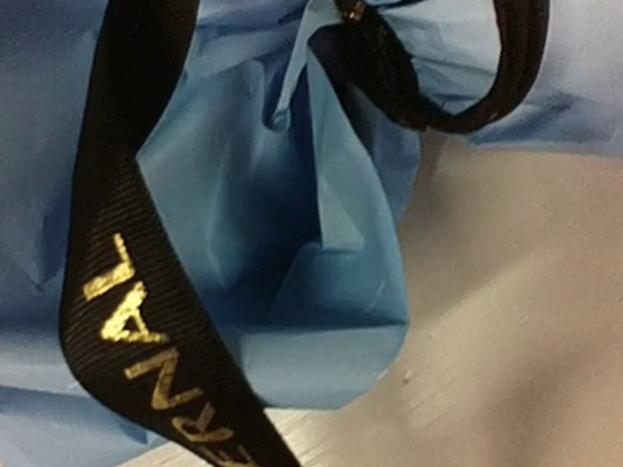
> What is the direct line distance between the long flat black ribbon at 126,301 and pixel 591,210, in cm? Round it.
13 cm.
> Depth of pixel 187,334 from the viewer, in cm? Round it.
8 cm.
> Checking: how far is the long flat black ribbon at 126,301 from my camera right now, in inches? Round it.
3 in.
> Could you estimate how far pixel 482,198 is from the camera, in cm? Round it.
15 cm.
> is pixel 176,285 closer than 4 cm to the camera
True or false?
False.
